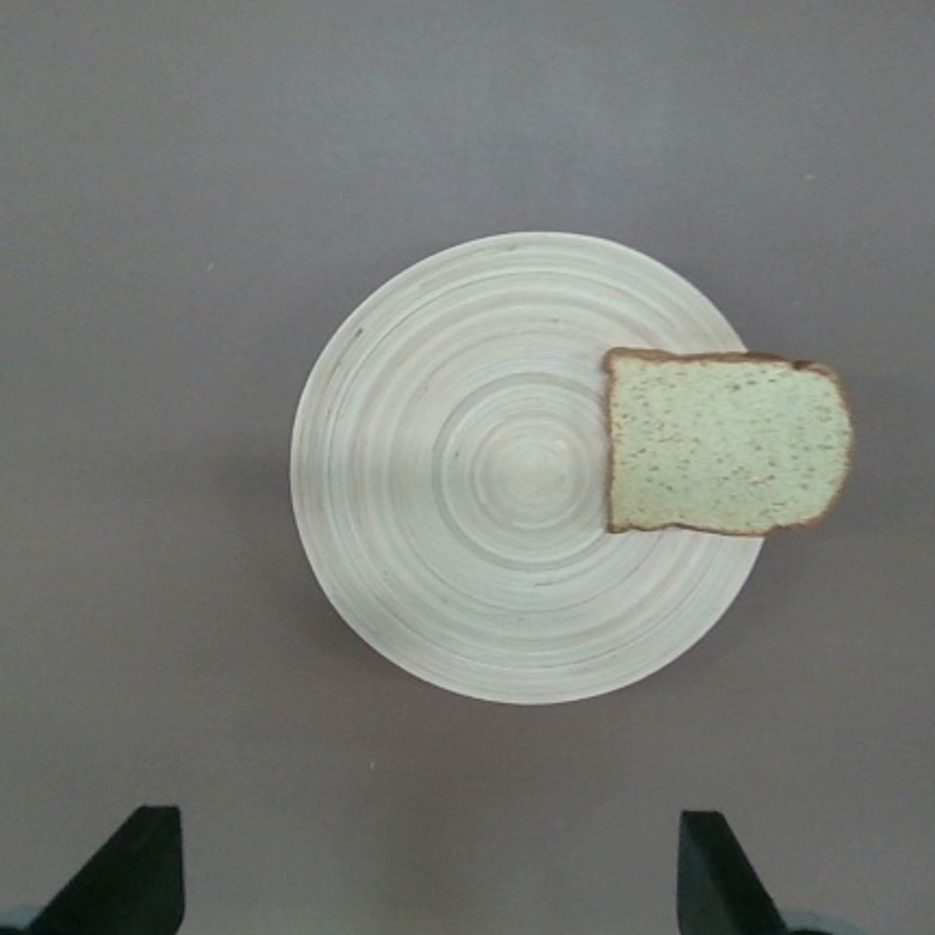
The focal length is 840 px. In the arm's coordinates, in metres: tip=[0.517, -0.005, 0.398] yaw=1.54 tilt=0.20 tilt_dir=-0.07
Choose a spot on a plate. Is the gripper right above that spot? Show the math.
Plate: pixel (450, 428)
Going straight down, the gripper lands at: (475, 433)
Offset right in the image ≈ -0.016 m
Offset up in the image ≈ 0.004 m
Image right, in the arm's axes = (cos(yaw), sin(yaw)) = (cos(1.54), sin(1.54)) = (0.031, 1.000)
Image up, in the arm's axes = (-sin(yaw), cos(yaw)) = (-1.000, 0.031)
Move = offset right * image right + offset up * image up = -0.016 * (0.031, 1.000) + 0.004 * (-1.000, 0.031) = (-0.004, -0.016) m
Target = tip + move = (0.517, -0.005) + (-0.004, -0.016) = (0.513, -0.021) m
Length of the move = sqrt((-0.004)^2 + (-0.016)^2) = 0.016 m
Lined up (within 0.02 m)? 0.016 < 0.02, so yes
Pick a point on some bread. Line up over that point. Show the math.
Bread: pixel (729, 443)
Going straight down, the gripper lands at: (475, 433)
Offset right in the image ≈ 0.152 m
Offset up in the image ≈ -0.001 m
Image right, in the arm's axes = (cos(yaw), sin(yaw)) = (cos(1.54), sin(1.54)) = (0.031, 1.000)
Image up, in the arm's axes = (-sin(yaw), cos(yaw)) = (-1.000, 0.031)
Move = offset right * image right + offset up * image up = 0.152 * (0.031, 1.000) + (-0.001) * (-1.000, 0.031) = (0.006, 0.152) m
Target = tip + move = (0.517, -0.005) + (0.006, 0.152) = (0.523, 0.147) m
Length of the move = sqrt(0.006^2 + 0.152^2) = 0.152 m
Lined up before the move (within 0.02 m)? 0.152 >= 0.02, so no
